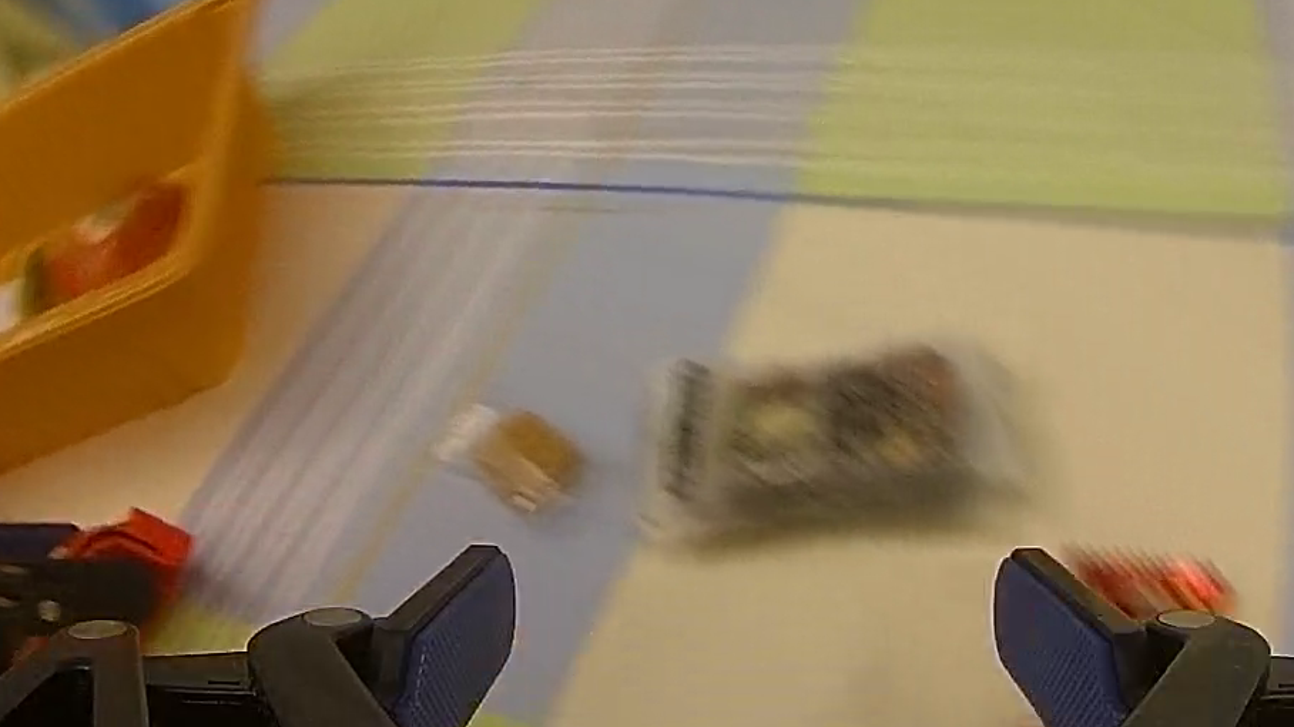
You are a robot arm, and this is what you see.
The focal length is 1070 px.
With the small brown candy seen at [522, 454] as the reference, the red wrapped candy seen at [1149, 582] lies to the right in the picture.
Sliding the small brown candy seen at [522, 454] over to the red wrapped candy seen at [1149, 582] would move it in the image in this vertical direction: down.
